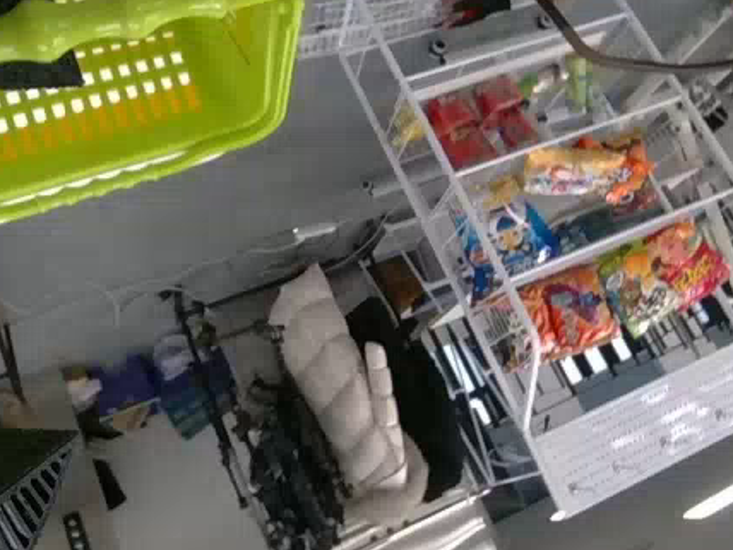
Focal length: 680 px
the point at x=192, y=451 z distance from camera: 15.6 feet.
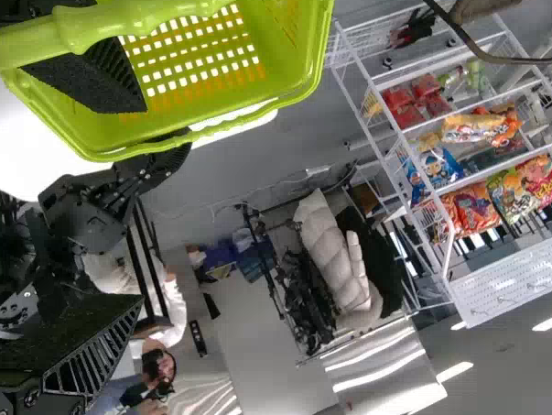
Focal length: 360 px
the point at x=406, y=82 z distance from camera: 5.5 feet.
